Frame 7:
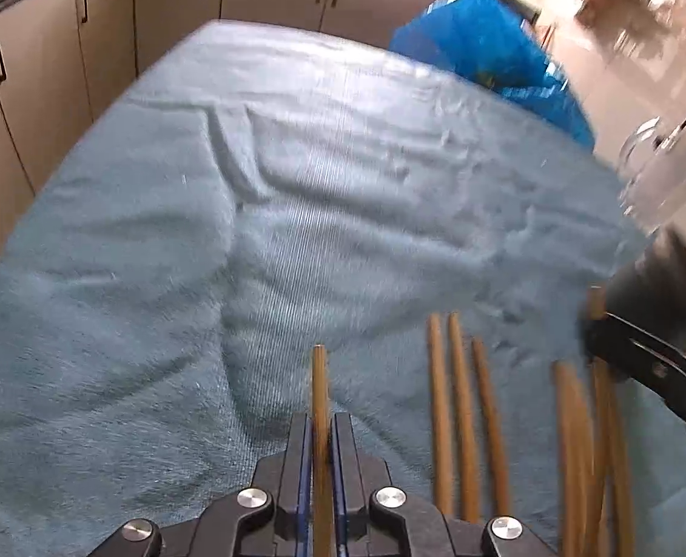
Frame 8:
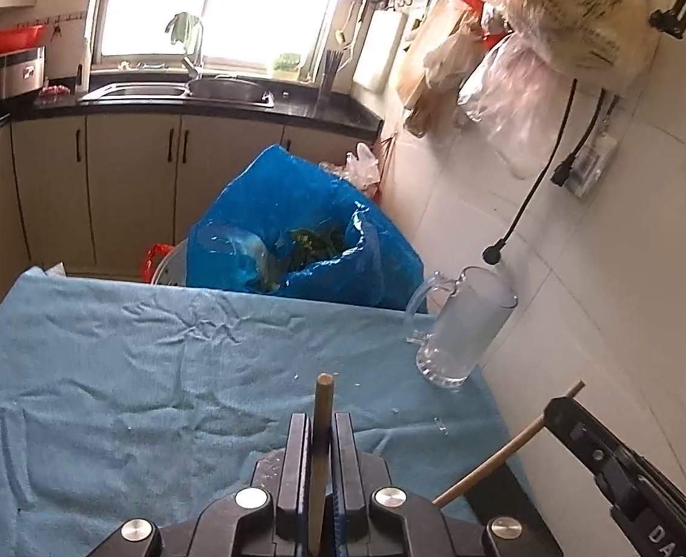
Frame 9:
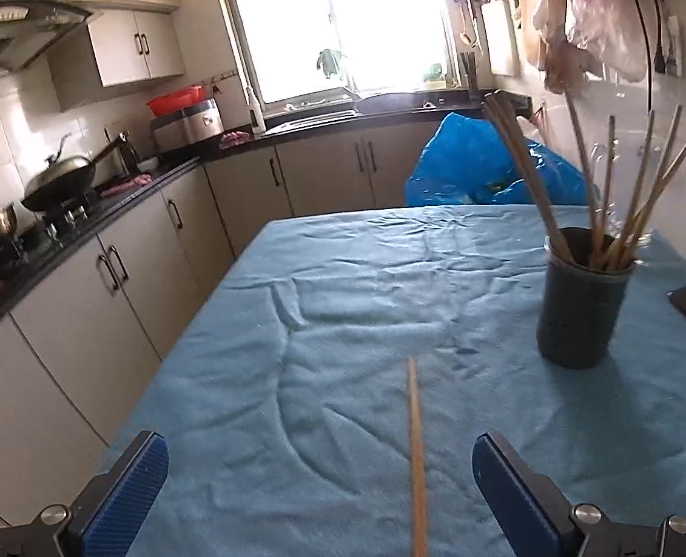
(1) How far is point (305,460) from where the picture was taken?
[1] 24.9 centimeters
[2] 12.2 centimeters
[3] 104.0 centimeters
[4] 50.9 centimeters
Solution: [1] 24.9 centimeters
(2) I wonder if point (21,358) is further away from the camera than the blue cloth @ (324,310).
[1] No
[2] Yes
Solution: [2] Yes
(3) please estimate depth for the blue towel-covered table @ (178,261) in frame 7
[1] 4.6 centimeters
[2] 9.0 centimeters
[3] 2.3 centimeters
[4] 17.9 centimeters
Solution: [4] 17.9 centimeters
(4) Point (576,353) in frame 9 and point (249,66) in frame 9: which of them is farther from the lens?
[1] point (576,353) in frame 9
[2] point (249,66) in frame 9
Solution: [2] point (249,66) in frame 9
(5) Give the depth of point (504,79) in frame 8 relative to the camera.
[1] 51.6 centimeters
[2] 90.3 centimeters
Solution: [1] 51.6 centimeters
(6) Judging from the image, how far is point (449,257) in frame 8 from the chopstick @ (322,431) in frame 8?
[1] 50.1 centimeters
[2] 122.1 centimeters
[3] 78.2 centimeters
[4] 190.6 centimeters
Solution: [3] 78.2 centimeters
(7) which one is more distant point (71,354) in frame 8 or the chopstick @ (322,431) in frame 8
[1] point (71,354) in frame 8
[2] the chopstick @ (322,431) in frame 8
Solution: [1] point (71,354) in frame 8
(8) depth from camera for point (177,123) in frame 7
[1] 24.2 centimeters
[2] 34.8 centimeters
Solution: [1] 24.2 centimeters
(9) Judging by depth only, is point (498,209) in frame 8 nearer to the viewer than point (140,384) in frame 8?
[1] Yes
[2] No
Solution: [2] No
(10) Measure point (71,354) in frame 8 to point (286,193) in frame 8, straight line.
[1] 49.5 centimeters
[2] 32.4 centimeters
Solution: [1] 49.5 centimeters
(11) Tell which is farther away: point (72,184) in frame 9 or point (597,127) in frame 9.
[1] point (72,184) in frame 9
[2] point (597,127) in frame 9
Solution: [1] point (72,184) in frame 9
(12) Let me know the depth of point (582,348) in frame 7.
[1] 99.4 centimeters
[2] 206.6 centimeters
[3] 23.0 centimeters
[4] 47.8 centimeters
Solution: [3] 23.0 centimeters
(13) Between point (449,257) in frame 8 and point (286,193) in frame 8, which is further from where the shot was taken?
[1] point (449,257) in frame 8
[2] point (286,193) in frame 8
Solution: [1] point (449,257) in frame 8
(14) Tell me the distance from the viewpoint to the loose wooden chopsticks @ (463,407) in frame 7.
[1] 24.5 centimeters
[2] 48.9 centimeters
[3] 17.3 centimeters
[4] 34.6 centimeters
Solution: [3] 17.3 centimeters
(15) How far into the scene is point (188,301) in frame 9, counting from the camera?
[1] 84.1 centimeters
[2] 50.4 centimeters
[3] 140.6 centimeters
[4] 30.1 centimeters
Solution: [3] 140.6 centimeters
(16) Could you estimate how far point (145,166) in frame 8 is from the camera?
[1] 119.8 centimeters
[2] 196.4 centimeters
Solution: [1] 119.8 centimeters
